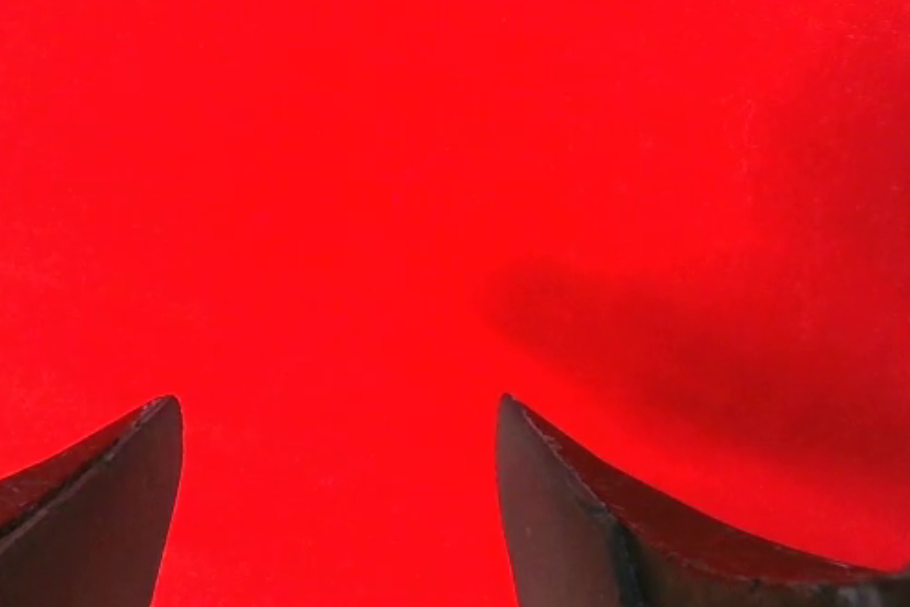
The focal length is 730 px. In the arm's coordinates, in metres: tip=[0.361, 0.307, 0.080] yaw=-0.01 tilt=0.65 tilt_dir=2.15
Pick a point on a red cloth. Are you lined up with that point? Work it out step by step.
Red cloth: at (336, 166)
Spot straight below the gripper: (433, 320)
Error right in the image ≈ -0.028 m
Error up in the image ≈ 0.041 m
Image right, in the arm's axes = (cos(yaw), sin(yaw)) = (cos(-0.01), sin(-0.01)) = (1.000, -0.010)
Image up, in the arm's axes = (-sin(yaw), cos(yaw)) = (0.010, 1.000)
Move = error right * image right + error up * image up = -0.028 * (1.000, -0.010) + 0.041 * (0.010, 1.000) = (-0.028, 0.041) m
Target = tip + move = (0.361, 0.307) + (-0.028, 0.041) = (0.333, 0.348) m
Length of the move = sqrt((-0.028)^2 + 0.041^2) = 0.050 m
Lined up (within 0.02 m)? 0.050 >= 0.02, so no
